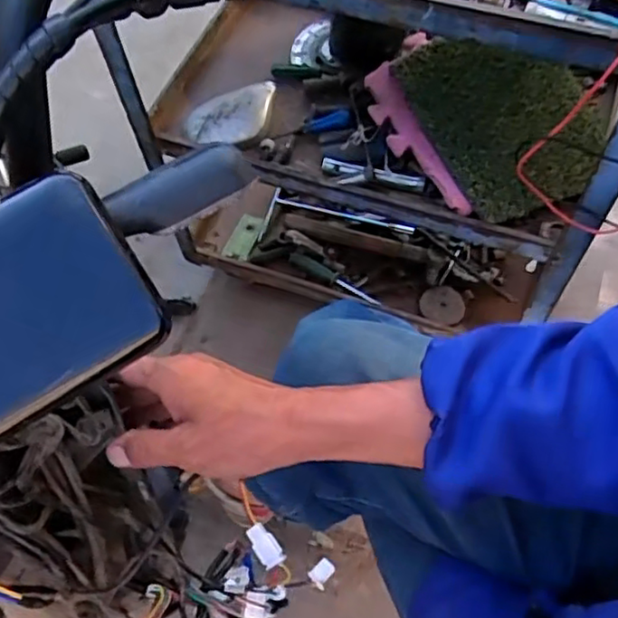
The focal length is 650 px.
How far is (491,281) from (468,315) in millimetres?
80

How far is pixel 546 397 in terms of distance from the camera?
1.154ft

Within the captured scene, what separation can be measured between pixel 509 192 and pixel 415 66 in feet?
0.76

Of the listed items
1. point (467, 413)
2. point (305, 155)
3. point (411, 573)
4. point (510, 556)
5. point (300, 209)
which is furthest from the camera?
point (300, 209)

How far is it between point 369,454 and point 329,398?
4.3cm

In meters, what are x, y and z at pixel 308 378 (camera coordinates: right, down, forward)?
(0.000, 0.054, 0.504)

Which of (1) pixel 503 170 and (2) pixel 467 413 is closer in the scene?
(2) pixel 467 413

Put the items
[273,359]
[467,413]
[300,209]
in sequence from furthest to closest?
[300,209] → [273,359] → [467,413]

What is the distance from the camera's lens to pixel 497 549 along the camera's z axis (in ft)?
1.52

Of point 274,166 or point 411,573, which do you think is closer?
point 411,573

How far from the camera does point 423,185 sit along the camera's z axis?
0.88 m

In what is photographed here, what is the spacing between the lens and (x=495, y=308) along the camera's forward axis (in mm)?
1086

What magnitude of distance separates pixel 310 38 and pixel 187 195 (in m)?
0.84

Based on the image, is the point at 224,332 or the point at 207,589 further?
the point at 224,332

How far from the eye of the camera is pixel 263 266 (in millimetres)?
1150

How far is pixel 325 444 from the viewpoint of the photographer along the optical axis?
397 millimetres

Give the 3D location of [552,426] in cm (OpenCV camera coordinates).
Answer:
(13.6, 6.5, 35.3)

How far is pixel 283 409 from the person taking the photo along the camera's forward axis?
401 mm

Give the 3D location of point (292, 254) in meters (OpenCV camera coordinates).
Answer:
(-0.026, -0.097, 1.156)

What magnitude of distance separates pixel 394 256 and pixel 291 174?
1.107 feet

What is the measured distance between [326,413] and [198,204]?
0.521ft

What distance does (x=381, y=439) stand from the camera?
39.3cm

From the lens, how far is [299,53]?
102.0 cm
